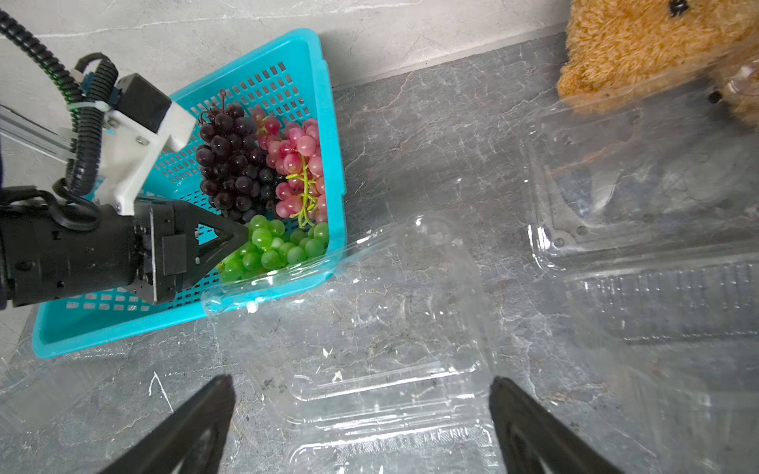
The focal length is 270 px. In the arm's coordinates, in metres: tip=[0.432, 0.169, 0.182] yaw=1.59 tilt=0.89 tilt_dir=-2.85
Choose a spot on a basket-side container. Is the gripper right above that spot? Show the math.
Basket-side container: pixel (370, 328)
Going straight down, the gripper lands at: (424, 366)
Gap right in the picture ≈ -0.051 m
Gap up in the picture ≈ 0.032 m
Picture right, in the arm's axes = (cos(yaw), sin(yaw)) = (cos(1.59), sin(1.59)) = (-0.019, 1.000)
Picture up, in the arm's axes = (-sin(yaw), cos(yaw)) = (-1.000, -0.019)
Move = gap right × picture right + gap up × picture up = -0.051 × (-0.019, 1.000) + 0.032 × (-1.000, -0.019) = (-0.031, -0.052) m
Goal = tip + move = (0.432, 0.169) + (-0.031, -0.052) = (0.401, 0.117) m
Length of the move = √((-0.031)² + (-0.052)²) = 0.061 m
Lined up (within 0.02 m)? 0.061 ≥ 0.02, so no
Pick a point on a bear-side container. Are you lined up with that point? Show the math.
Bear-side container: pixel (640, 185)
Going straight down, the gripper lands at: (424, 366)
Gap right in the picture ≈ 0.201 m
Gap up in the picture ≈ 0.142 m
Picture right, in the arm's axes = (cos(yaw), sin(yaw)) = (cos(1.59), sin(1.59)) = (-0.019, 1.000)
Picture up, in the arm's axes = (-sin(yaw), cos(yaw)) = (-1.000, -0.019)
Move = gap right × picture right + gap up × picture up = 0.201 × (-0.019, 1.000) + 0.142 × (-1.000, -0.019) = (-0.146, 0.198) m
Goal = tip + move = (0.432, 0.169) + (-0.146, 0.198) = (0.286, 0.367) m
Length of the move = √((-0.146)² + 0.198²) = 0.246 m
Lined up (within 0.02 m)? 0.246 ≥ 0.02, so no
